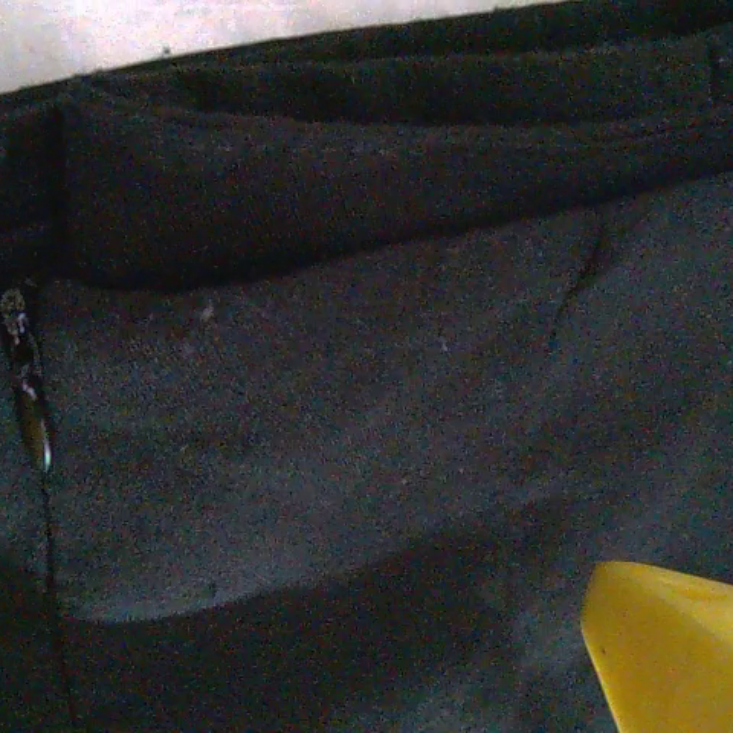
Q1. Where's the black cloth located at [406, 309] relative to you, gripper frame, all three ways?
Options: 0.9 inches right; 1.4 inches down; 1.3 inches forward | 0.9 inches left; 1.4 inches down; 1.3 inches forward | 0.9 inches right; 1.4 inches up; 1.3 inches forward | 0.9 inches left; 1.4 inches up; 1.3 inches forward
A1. 0.9 inches right; 1.4 inches up; 1.3 inches forward

